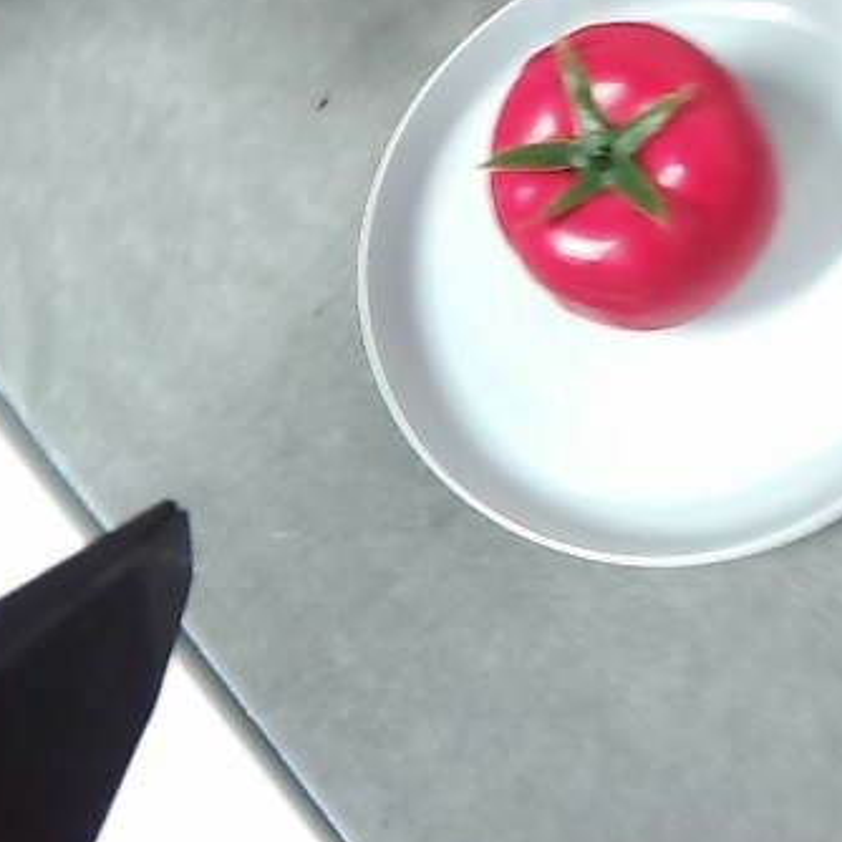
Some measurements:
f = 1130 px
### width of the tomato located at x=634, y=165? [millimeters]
I'd say 70 mm.

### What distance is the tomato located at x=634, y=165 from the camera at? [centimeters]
27.7 cm.

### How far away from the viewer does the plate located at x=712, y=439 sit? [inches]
Looks like 12.3 in.

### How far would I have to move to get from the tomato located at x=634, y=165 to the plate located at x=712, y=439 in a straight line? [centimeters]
roughly 8.4 cm

